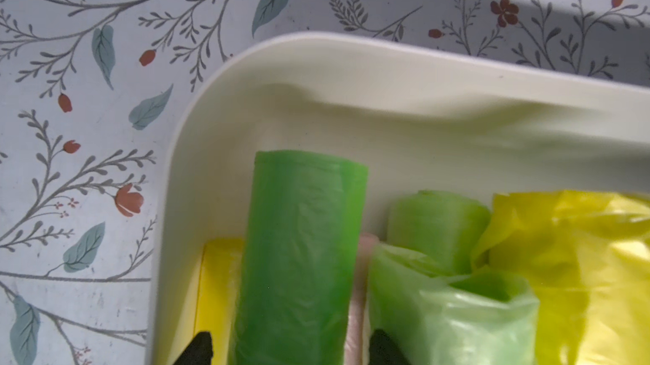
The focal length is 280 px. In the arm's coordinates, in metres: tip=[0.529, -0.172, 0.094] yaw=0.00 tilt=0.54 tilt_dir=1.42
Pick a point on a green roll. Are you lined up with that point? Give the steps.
Green roll: at (438, 221)
Going straight down, the gripper lands at: (276, 285)
Offset right in the image ≈ 0.068 m
Offset up in the image ≈ 0.037 m
Image right, in the arm's axes = (cos(yaw), sin(yaw)) = (cos(0.00), sin(0.00)) = (1.000, 0.000)
Image up, in the arm's axes = (-sin(yaw), cos(yaw)) = (0.000, 1.000)
Move = offset right * image right + offset up * image up = 0.068 * (1.000, 0.000) + 0.037 * (0.000, 1.000) = (0.068, 0.037) m
Target = tip + move = (0.529, -0.172) + (0.068, 0.037) = (0.597, -0.135) m
Length of the move = sqrt(0.068^2 + 0.037^2) = 0.077 m
Lined up (within 0.02 m)? 0.077 >= 0.02, so no
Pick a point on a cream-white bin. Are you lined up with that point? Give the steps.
Cream-white bin: at (453, 107)
Going straight down, the gripper lands at: (276, 285)
Offset right in the image ≈ 0.080 m
Offset up in the image ≈ 0.086 m
Image right, in the arm's axes = (cos(yaw), sin(yaw)) = (cos(0.00), sin(0.00)) = (1.000, 0.000)
Image up, in the arm's axes = (-sin(yaw), cos(yaw)) = (0.000, 1.000)
Move = offset right * image right + offset up * image up = 0.080 * (1.000, 0.000) + 0.086 * (0.000, 1.000) = (0.080, 0.086) m
Target = tip + move = (0.529, -0.172) + (0.080, 0.086) = (0.609, -0.086) m
Length of the move = sqrt(0.080^2 + 0.086^2) = 0.117 m
Lined up (within 0.02 m)? 0.117 >= 0.02, so no
